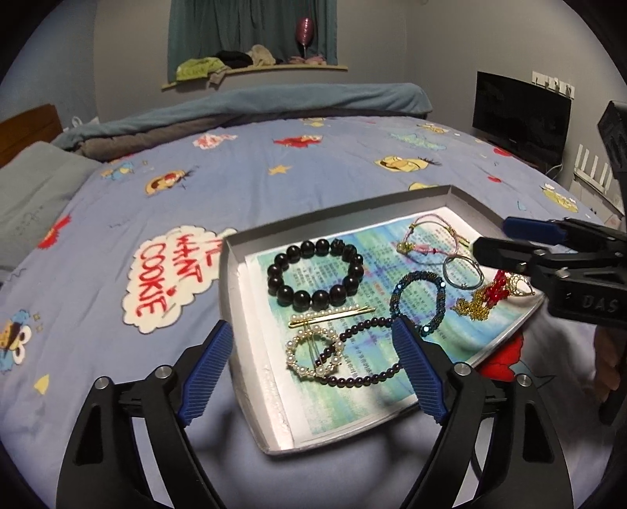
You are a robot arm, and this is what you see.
For my depth test, please say which of the point at (361, 53) and the point at (267, 143) is the farther object. the point at (361, 53)
How far does the camera sit from the point at (156, 314), in cm? 18.1 centimeters
Estimate how far the point at (445, 313) lies from the point at (156, 314) in the physical scene. Give it in cm. 25.3 centimeters
Depth ordering question: the point at (424, 207) in front of the point at (445, 313) relative to the camera? no
Estimate the distance between the camera and the point at (136, 227). Give it in cm. 29.5 centimeters
What distance is the point at (409, 219) from the camera at, in cm? 27.5 centimeters
Length of the straight line joining the point at (361, 53) and the point at (409, 219), in cm? 229.7 centimeters
